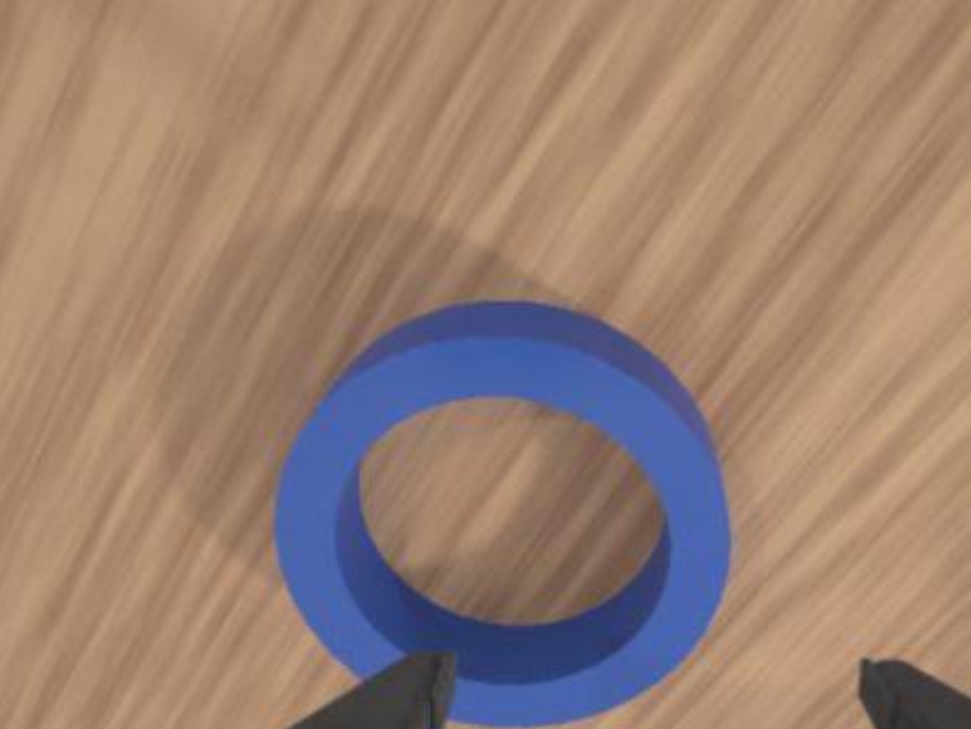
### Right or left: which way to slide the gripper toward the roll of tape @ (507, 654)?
left

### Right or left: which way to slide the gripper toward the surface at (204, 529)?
left

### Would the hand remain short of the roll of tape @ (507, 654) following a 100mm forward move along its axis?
No

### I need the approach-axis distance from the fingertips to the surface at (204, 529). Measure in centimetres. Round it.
9

